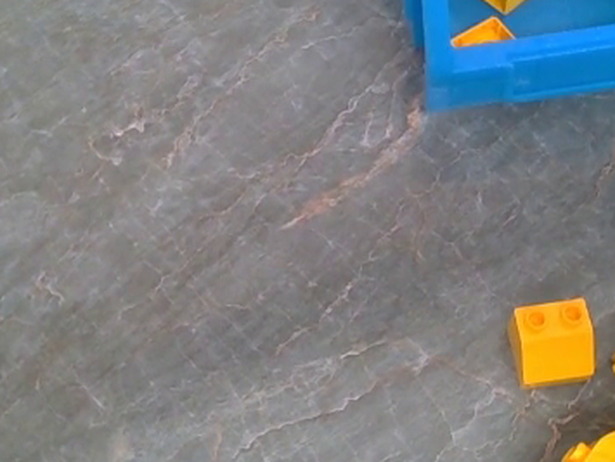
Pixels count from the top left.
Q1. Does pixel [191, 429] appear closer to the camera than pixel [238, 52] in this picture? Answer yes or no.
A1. yes

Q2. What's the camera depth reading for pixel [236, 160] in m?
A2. Maybe 0.393 m.

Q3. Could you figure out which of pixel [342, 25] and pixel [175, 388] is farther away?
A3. My answer is pixel [342, 25].

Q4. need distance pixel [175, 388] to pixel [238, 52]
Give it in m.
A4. approx 0.208 m

